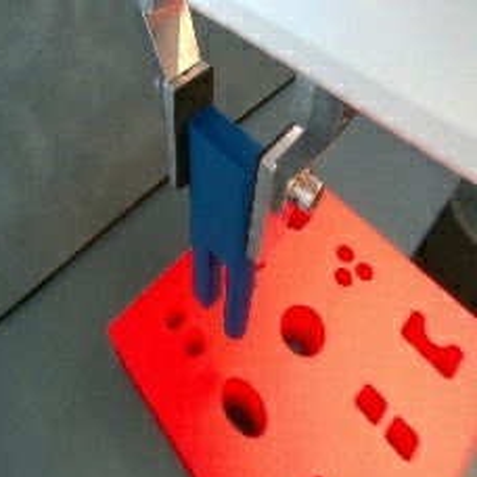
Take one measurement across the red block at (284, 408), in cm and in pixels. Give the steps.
Physical size ~ 24.0 cm
Edges: (189, 467), (457, 304)
Apparent size = sqrt((457 - 189)**2 + (467 - 304)**2) = 314 px
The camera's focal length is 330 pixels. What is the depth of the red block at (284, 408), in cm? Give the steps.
Distance from the camera = focal length * physical size / apparent size = 330 * 24.0 / 314 = 25.2 cm
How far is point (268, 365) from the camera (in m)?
0.252
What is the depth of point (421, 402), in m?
0.237
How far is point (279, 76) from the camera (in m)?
0.481
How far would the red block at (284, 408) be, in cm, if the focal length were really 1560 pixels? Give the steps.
Distance from the camera = focal length * physical size / apparent size = 1560 * 24.0 / 314 = 119.2 cm
